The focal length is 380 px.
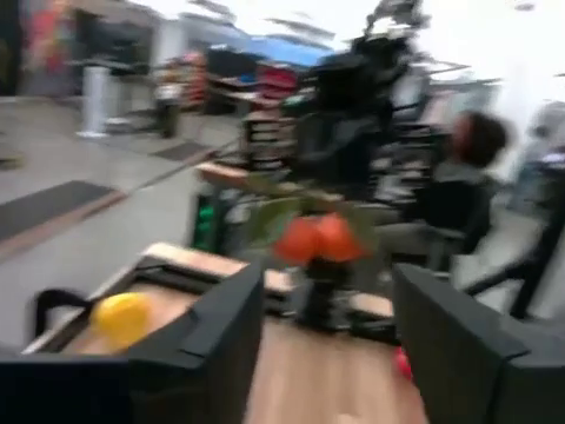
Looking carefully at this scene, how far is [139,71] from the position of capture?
17.905ft

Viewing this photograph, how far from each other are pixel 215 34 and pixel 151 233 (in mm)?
3462

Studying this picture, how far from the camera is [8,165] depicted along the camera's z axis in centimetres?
364.4

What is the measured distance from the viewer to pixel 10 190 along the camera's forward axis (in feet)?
10.29

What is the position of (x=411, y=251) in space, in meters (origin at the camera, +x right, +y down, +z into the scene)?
(0.690, 0.211, 2.003)

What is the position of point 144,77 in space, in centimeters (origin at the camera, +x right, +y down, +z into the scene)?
(-194.9, -190.6, 548.0)

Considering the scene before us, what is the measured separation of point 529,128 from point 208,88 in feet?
13.88

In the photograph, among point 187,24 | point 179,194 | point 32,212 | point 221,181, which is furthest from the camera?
point 187,24

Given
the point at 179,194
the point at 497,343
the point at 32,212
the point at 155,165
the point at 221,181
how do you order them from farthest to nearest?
1. the point at 155,165
2. the point at 179,194
3. the point at 32,212
4. the point at 221,181
5. the point at 497,343

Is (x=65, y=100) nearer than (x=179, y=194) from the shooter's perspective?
No

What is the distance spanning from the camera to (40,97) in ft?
18.50

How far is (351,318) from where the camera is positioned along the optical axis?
0.75 metres

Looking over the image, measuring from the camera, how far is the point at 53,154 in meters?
4.22

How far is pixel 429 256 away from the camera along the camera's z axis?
6.613 ft

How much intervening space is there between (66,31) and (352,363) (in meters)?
6.20

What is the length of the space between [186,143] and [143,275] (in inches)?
213.22

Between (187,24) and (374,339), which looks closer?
(374,339)

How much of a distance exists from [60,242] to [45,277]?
0.46 m

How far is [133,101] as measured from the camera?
5616mm

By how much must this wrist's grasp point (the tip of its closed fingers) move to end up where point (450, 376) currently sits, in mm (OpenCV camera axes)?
(18, 13, -35)

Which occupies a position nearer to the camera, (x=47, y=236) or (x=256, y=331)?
(x=256, y=331)

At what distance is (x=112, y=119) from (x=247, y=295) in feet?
20.35

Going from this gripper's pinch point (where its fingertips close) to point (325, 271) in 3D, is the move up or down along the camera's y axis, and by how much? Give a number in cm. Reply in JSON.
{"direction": "down", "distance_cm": 9.1}

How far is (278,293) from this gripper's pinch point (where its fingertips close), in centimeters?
70.8

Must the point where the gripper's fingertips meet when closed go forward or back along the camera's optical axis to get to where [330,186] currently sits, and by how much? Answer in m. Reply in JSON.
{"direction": "forward", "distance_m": 0.276}

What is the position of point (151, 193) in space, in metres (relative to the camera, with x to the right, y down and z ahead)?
(-1.265, -0.176, 3.752)

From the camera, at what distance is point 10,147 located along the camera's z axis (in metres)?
4.11
